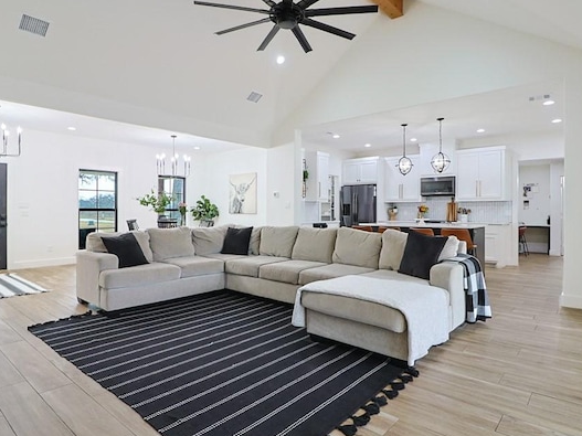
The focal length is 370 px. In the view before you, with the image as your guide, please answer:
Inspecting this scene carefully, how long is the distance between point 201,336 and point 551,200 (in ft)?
32.0

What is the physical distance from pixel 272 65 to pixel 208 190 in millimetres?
5110

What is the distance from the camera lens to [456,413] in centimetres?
204

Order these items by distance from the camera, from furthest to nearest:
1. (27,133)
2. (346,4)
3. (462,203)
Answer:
(462,203)
(27,133)
(346,4)

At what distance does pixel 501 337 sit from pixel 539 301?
1.71m

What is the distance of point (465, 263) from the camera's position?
11.4 ft

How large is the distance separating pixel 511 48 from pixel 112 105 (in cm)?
549

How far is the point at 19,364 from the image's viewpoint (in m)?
2.70

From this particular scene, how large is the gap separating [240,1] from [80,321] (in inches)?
167

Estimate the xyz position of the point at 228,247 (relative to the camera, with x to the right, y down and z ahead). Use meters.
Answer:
(-0.94, 0.45, 5.55)

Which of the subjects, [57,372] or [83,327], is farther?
[83,327]

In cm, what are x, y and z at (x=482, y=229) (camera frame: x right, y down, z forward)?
(321, 19, 619)

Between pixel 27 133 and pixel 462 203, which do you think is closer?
pixel 27 133

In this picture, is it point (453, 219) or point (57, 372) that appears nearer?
point (57, 372)

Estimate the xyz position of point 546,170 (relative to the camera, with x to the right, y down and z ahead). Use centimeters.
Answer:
(668, -124, 968)

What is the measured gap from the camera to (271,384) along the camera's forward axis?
7.80ft

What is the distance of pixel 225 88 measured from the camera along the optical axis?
20.4 feet

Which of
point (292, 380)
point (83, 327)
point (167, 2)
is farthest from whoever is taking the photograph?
point (167, 2)

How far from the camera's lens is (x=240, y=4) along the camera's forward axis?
15.9 ft

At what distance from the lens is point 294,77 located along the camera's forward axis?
6475 mm

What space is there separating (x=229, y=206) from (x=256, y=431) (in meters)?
8.35

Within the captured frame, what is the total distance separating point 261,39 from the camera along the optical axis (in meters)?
5.49

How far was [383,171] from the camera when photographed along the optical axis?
9552 mm
